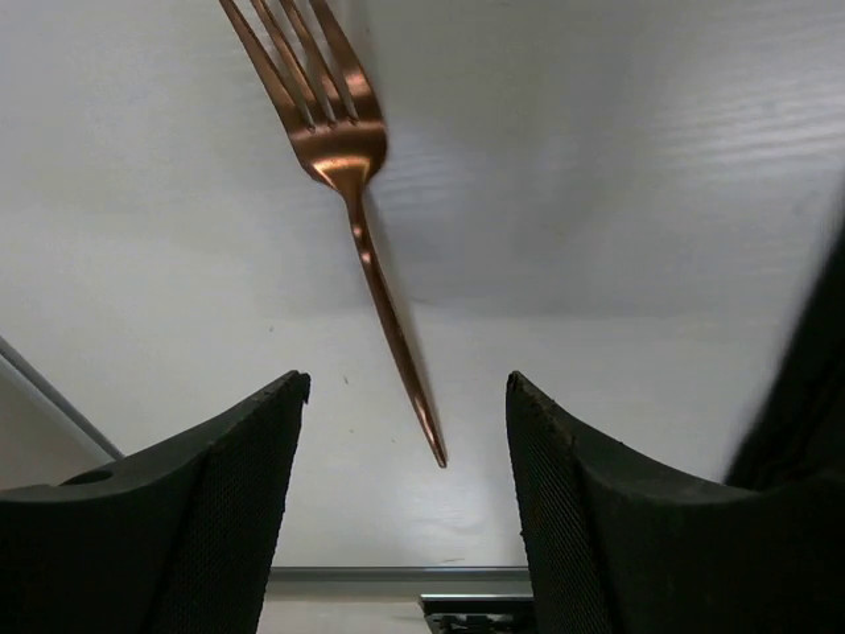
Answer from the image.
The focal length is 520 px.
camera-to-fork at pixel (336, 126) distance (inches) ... 5.3
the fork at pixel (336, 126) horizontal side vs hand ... left
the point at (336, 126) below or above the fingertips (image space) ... above
